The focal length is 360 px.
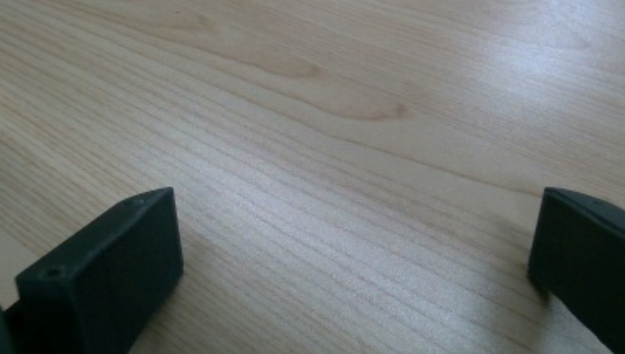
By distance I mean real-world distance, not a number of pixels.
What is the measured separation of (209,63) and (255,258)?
0.074m

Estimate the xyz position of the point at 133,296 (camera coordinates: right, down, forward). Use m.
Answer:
(-0.034, 0.023, 0.069)

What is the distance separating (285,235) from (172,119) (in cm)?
5.6

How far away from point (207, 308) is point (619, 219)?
9.3cm

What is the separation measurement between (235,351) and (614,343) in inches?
3.11

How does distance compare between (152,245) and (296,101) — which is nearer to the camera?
(152,245)

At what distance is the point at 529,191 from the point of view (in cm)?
10.4

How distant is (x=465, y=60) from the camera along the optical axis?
0.419 ft

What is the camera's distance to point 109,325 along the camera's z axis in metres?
0.063

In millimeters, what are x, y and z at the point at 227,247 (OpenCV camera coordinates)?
(-23, 19, 100)

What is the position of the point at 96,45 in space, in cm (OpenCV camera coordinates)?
(-8.1, -4.9, 13.7)

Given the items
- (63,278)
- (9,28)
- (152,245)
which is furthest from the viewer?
(9,28)

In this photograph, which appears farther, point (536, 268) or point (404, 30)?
point (404, 30)

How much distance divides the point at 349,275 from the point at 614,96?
110 mm

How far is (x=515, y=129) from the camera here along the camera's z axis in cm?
11.4

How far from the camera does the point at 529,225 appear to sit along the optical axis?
9.9cm

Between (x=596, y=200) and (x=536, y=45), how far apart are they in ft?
0.273

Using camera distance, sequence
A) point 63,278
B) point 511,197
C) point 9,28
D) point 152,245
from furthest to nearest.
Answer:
point 9,28 > point 511,197 > point 152,245 > point 63,278

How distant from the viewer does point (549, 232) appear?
0.249ft

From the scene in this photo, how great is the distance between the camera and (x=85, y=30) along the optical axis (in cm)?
14.0

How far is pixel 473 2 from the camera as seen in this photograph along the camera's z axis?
0.141 metres

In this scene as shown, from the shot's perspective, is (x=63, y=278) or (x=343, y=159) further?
(x=343, y=159)

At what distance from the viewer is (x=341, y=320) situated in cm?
9.1
